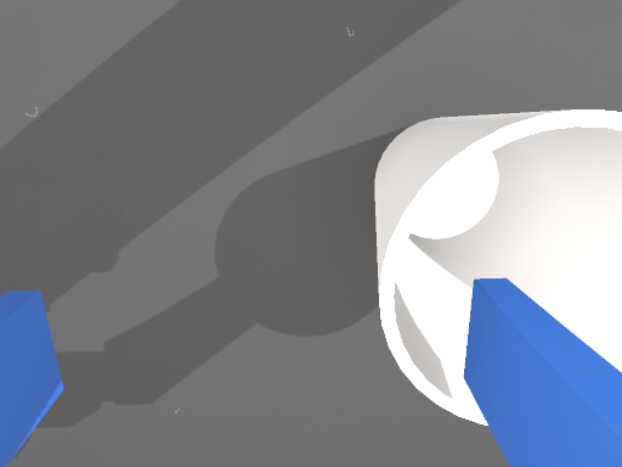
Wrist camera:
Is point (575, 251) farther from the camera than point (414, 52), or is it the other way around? point (414, 52)
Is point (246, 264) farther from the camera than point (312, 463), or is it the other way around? point (312, 463)
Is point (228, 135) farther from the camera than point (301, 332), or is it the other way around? point (301, 332)
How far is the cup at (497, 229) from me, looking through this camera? 172mm
